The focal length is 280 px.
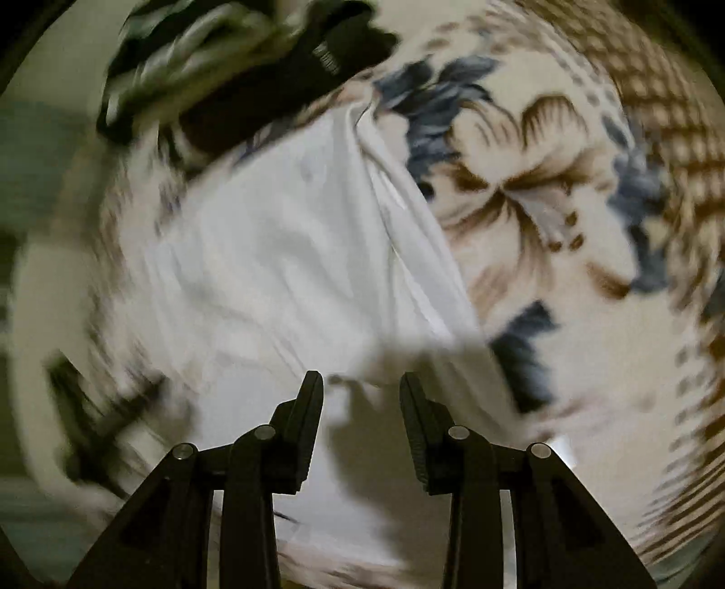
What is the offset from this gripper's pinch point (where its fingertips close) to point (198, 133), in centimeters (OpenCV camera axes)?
(-21.4, -27.0, 14.7)

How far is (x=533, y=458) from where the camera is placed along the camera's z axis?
5.7 centimetres

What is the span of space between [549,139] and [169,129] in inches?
17.39

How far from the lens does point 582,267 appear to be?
5.41 inches

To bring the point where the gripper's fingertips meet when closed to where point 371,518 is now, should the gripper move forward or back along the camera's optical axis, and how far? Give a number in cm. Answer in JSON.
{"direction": "forward", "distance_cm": 7.5}

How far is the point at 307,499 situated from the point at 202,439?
0.184 m

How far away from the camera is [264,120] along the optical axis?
26.3 cm

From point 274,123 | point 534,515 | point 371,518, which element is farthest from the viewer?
point 274,123

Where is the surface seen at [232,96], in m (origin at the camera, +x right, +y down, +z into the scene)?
(-0.151, -0.256, 0.241)

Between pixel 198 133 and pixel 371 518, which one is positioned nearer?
pixel 371 518

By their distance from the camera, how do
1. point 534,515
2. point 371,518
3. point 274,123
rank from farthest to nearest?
1. point 274,123
2. point 371,518
3. point 534,515

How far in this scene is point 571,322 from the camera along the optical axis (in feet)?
0.462

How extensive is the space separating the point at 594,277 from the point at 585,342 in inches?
1.70

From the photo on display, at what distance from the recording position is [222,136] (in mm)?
280

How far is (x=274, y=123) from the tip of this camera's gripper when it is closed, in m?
0.293

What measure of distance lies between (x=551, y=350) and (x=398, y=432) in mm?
127

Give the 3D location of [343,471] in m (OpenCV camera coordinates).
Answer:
(-0.012, 0.147, 0.219)

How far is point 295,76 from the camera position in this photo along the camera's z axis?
22.4cm

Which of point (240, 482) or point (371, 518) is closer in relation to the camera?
point (240, 482)

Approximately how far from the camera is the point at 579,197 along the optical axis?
136 millimetres

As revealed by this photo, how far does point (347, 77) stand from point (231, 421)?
401 millimetres

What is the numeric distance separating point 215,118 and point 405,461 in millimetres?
429

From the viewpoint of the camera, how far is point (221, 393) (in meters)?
0.295

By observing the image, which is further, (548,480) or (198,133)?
(198,133)

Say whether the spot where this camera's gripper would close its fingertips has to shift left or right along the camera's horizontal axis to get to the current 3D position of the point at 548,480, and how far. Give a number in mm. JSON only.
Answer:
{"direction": "right", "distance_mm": 48}

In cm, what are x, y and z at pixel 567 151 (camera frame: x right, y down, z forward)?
(15.6, -11.5, 13.6)

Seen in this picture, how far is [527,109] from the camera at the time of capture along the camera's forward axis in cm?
14.7
